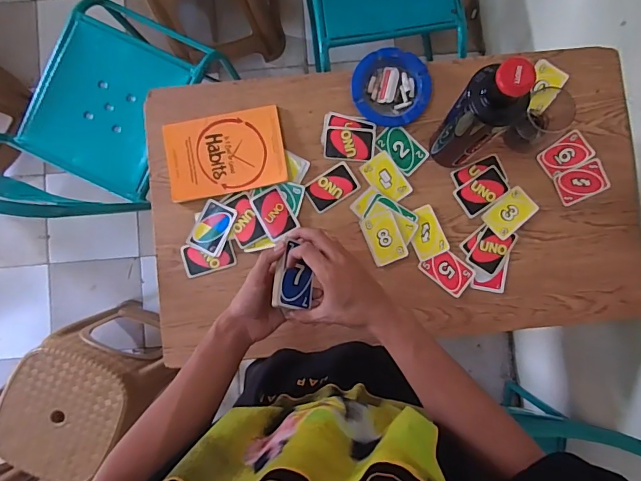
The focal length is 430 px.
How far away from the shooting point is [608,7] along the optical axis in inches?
27.85

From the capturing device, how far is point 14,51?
1.57 m

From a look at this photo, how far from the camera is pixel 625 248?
2.212ft

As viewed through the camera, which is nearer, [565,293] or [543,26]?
[565,293]

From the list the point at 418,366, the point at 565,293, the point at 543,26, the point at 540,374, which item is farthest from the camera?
the point at 540,374

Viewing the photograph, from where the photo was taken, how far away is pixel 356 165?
72.1cm

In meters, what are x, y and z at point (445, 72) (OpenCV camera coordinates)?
(0.213, -0.284, 0.718)

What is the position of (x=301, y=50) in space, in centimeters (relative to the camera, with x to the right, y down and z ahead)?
(-6.0, -61.6, 139.9)

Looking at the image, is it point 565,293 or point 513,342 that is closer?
point 565,293

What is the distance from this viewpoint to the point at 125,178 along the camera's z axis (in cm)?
99.9

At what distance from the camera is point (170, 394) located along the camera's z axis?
0.46 meters

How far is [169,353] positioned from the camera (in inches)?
28.89

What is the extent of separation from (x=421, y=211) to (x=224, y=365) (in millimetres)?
397

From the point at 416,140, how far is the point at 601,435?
0.53 metres

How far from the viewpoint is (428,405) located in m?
0.45

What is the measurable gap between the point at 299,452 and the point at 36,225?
1.41m

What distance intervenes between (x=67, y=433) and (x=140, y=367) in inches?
7.48

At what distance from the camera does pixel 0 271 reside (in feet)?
4.63

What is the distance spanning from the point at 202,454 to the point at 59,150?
3.011 ft

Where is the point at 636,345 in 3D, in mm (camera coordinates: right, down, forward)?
(556, 185, 726)

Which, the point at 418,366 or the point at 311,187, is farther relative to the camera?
the point at 311,187

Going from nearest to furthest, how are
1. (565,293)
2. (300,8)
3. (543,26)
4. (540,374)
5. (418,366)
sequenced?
1. (418,366)
2. (565,293)
3. (543,26)
4. (540,374)
5. (300,8)

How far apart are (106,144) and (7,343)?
0.84 metres
